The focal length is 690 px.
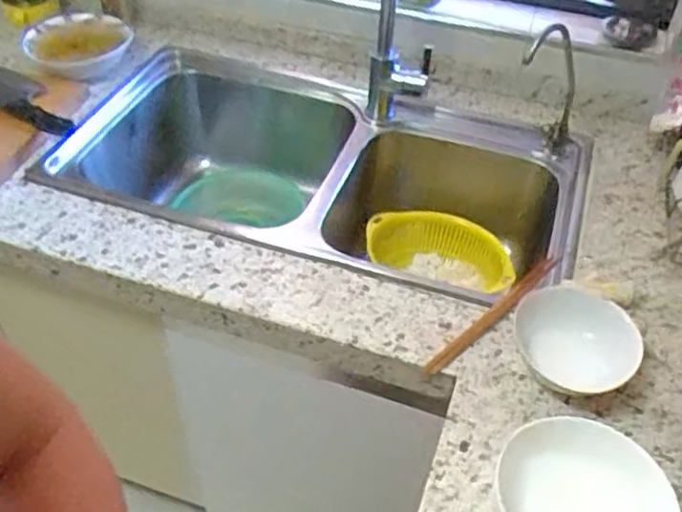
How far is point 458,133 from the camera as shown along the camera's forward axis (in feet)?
3.564

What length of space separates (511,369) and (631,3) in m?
0.716

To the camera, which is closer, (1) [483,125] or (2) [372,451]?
(1) [483,125]

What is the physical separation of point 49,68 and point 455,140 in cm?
66.7

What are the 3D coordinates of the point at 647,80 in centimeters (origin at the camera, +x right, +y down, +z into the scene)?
(45.7, -26.2, 103.2)

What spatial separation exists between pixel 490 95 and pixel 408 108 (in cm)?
13.8

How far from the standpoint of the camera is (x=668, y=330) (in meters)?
0.799

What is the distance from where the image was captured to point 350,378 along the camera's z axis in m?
0.818

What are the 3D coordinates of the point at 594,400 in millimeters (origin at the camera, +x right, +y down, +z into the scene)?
(266, 152, 724)

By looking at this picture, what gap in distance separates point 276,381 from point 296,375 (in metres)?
0.042

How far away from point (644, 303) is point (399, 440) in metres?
0.533

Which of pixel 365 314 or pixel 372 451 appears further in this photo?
pixel 372 451

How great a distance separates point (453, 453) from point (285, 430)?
25.17 inches

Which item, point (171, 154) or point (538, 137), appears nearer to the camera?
point (538, 137)

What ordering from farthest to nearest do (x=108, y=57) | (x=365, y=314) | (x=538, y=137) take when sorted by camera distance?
(x=108, y=57) → (x=538, y=137) → (x=365, y=314)

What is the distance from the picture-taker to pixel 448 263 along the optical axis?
1.104 metres

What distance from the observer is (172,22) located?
1226mm

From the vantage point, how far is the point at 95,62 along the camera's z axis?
1.136 metres

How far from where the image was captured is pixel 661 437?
706 mm

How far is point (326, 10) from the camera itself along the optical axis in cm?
116.1

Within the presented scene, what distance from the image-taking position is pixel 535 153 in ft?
3.416

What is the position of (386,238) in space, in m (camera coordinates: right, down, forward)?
(0.072, -0.028, 1.095)

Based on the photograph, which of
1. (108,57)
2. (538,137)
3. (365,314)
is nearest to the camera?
(365,314)
